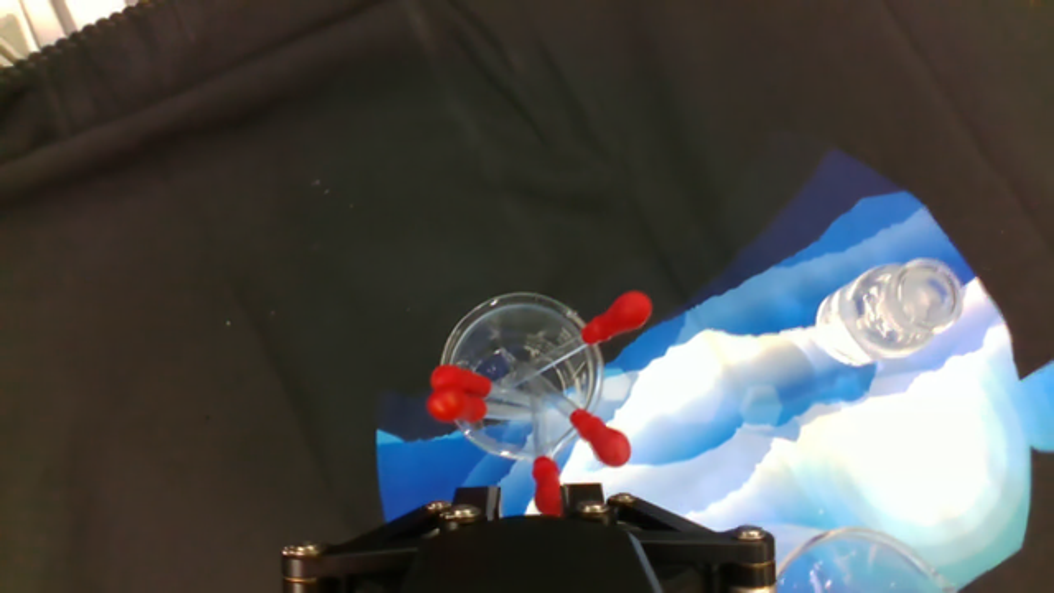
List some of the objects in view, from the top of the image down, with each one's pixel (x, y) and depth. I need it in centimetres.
- red-bulb glass dropper: [631, 310], 29.9 cm
- clear glass bottle: [890, 312], 36.7 cm
- clear glass dish: [509, 335], 34.4 cm
- red-bulb glass dropper: [445, 378], 30.4 cm
- red-bulb glass dropper: [450, 404], 29.7 cm
- red-bulb glass dropper: [611, 447], 31.9 cm

